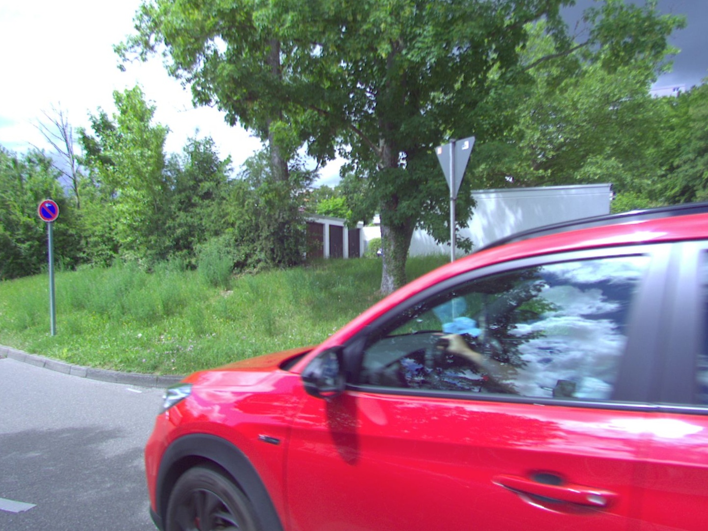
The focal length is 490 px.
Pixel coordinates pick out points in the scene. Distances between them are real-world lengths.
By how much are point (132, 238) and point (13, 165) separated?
34.3 ft

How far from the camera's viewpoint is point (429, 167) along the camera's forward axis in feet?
33.9

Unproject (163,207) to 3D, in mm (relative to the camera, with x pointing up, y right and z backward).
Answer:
(2029, -6819, -17042)

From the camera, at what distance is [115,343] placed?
28.3 ft

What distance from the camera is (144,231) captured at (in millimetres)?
16437

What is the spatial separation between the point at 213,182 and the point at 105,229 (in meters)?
7.17

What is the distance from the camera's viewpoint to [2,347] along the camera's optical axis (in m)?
9.86

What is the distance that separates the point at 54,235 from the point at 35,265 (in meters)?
1.57

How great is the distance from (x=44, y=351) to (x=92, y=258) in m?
14.4

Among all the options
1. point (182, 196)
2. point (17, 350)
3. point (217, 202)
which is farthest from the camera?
point (217, 202)

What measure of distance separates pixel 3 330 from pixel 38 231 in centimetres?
1135

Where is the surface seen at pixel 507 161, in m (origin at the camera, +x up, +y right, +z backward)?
(1.82, 2.75, -9.15)

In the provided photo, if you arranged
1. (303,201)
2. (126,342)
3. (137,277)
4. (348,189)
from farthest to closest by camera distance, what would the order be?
(348,189) → (303,201) → (137,277) → (126,342)

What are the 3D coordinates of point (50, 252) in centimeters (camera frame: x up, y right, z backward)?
(57, -1380, -2120)

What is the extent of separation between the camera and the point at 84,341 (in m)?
8.94

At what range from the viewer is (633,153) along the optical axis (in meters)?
28.6

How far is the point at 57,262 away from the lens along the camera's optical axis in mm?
21387

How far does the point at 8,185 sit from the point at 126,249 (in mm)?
12155

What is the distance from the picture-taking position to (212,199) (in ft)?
53.6

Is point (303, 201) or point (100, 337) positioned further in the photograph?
point (303, 201)

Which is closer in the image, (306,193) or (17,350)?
(17,350)

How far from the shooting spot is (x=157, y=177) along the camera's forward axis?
15.8 metres

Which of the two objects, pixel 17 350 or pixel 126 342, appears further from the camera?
pixel 17 350
